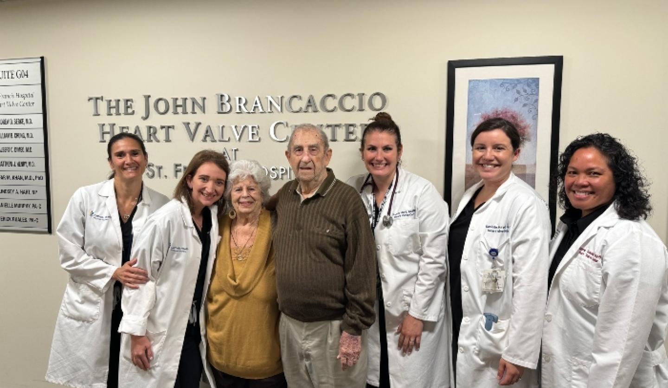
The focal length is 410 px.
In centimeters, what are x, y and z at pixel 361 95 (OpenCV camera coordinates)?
(15, -54, 222)

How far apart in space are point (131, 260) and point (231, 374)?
68cm

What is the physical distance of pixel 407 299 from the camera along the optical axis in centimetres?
180

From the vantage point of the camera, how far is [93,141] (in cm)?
254

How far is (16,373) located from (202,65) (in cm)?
246

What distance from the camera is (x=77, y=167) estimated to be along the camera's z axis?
2.57 metres

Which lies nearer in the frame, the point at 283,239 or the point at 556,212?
the point at 283,239

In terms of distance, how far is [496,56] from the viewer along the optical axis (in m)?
2.08

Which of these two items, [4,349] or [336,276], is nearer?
[336,276]

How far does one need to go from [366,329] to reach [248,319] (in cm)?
51

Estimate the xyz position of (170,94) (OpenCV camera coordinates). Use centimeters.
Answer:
(-97, -60, 243)

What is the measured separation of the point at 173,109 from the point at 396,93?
4.31 feet

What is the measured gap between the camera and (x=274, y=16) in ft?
7.48

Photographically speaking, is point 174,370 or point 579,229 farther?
point 174,370

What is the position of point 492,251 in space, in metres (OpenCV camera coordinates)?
(0.63, 0.23, 1.60)

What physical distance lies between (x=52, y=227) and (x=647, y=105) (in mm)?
3481

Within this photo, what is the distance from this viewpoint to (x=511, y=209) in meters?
1.60

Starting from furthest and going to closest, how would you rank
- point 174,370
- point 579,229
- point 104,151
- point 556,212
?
point 104,151 → point 556,212 → point 174,370 → point 579,229

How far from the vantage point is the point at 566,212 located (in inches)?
63.1

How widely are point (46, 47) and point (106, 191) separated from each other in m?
1.24

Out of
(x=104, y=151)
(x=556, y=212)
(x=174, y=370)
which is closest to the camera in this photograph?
(x=174, y=370)

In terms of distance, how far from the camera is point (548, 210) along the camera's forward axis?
1660mm

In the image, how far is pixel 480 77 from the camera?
208 cm
